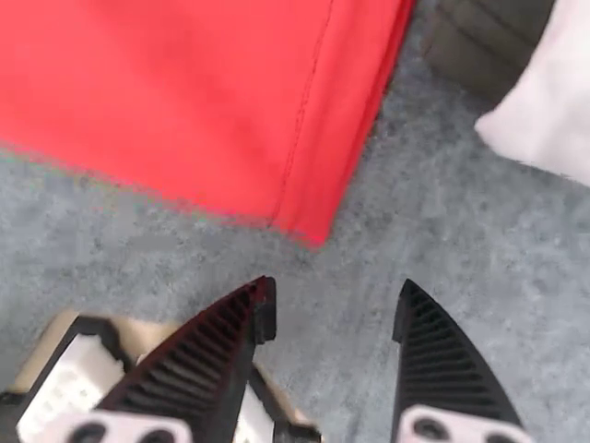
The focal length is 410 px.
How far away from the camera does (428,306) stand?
0.12 m

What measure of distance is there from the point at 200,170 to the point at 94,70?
0.04 meters

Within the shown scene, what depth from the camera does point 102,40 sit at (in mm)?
122

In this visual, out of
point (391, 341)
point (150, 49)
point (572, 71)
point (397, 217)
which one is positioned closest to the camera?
point (572, 71)

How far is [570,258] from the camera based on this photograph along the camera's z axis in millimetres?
151

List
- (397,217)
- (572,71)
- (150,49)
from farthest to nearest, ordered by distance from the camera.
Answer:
(397,217)
(150,49)
(572,71)

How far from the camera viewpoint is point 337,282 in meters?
0.16

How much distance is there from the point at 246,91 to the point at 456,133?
0.07 metres

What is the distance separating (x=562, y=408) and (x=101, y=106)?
0.717 ft

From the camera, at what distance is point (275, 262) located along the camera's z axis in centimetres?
15.7

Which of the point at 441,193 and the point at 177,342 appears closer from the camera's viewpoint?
the point at 177,342

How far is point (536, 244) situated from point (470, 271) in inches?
0.95

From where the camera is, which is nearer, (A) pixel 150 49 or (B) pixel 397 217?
(A) pixel 150 49

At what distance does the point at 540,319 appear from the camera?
0.534 feet

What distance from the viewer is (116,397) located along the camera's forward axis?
80 millimetres

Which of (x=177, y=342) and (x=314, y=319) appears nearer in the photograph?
(x=177, y=342)

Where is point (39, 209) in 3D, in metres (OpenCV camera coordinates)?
(-0.096, -0.005, 0.152)

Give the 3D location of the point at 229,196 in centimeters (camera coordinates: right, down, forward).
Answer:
(-2.5, -0.9, 13.8)

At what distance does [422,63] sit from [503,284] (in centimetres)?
8.7

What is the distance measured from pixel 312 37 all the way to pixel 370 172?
0.05m

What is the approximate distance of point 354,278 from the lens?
15.9cm

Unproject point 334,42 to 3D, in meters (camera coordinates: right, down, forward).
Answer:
(0.009, -0.051, 0.119)

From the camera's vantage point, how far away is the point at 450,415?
75 millimetres
